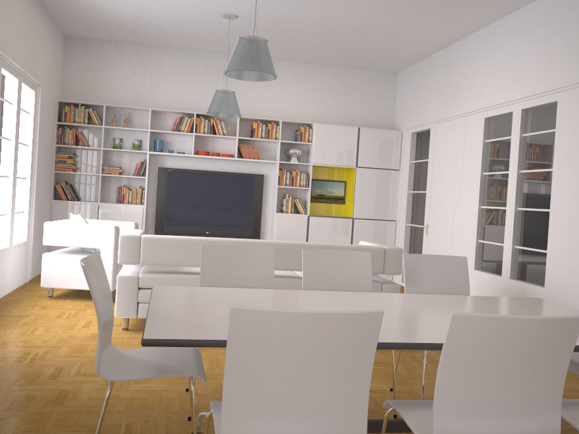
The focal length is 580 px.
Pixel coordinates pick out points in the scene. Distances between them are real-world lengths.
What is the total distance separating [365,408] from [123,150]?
752 centimetres

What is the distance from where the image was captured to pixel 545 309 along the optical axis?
10.8 ft

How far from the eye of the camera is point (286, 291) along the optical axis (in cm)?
334

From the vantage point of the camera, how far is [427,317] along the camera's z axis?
2815 mm

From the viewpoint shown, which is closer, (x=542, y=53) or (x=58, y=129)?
(x=542, y=53)

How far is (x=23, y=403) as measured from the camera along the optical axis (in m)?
3.31

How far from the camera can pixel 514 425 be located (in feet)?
6.45

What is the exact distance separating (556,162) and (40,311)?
523cm

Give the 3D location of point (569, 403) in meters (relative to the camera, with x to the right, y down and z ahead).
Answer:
(1.16, 0.77, 2.44)

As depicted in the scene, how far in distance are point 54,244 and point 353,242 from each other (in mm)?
4776

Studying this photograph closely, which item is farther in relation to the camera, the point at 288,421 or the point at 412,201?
the point at 412,201

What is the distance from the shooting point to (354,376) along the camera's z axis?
6.08ft

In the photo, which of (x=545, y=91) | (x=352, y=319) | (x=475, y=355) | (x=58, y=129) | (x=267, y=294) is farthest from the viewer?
(x=58, y=129)

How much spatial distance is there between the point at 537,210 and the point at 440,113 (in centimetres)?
264

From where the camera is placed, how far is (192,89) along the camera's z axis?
30.3 ft

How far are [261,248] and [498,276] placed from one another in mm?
3783

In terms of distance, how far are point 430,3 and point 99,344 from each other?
5.46m

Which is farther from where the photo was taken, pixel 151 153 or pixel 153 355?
pixel 151 153

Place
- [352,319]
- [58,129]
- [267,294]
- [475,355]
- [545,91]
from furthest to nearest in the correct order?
1. [58,129]
2. [545,91]
3. [267,294]
4. [475,355]
5. [352,319]

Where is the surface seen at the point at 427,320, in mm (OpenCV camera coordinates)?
(645, 484, 2749)

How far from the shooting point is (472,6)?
6432 millimetres

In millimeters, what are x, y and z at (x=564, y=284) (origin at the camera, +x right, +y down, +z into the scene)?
(2567, 633, 5491)

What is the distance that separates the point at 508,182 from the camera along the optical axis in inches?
255
